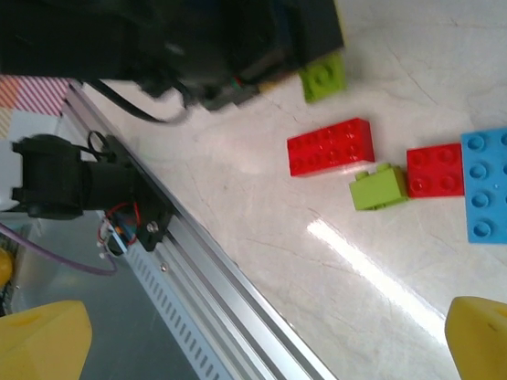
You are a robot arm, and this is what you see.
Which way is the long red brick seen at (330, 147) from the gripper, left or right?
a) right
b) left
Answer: a
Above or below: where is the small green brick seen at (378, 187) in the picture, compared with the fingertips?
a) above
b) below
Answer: a
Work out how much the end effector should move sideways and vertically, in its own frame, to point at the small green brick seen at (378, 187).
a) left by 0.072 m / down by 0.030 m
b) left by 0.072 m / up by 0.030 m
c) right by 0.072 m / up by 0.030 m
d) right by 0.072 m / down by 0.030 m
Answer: d
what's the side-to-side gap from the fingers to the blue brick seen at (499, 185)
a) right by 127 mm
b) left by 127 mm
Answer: a
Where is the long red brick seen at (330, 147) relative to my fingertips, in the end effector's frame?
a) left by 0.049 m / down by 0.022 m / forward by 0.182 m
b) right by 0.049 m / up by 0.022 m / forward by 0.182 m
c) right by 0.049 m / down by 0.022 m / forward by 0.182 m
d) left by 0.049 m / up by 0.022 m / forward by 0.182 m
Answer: c
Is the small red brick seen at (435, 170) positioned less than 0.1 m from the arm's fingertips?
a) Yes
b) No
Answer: b
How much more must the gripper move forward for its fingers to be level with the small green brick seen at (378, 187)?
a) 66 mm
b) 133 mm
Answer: b
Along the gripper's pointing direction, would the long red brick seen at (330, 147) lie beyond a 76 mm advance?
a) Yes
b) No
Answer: a
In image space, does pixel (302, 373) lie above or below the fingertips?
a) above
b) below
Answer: b
